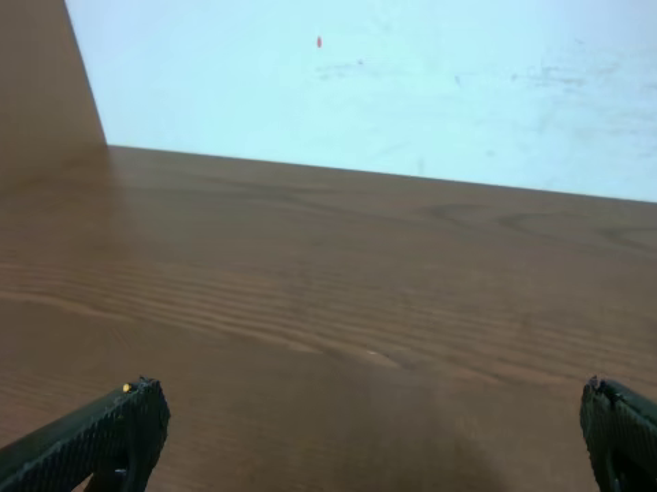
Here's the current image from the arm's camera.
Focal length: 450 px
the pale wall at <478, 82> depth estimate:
20.3 inches
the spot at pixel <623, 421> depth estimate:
3.1 inches
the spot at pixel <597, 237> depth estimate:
18.5 inches
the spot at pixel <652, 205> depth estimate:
20.9 inches
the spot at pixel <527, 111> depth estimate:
20.3 inches
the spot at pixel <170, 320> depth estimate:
14.7 inches
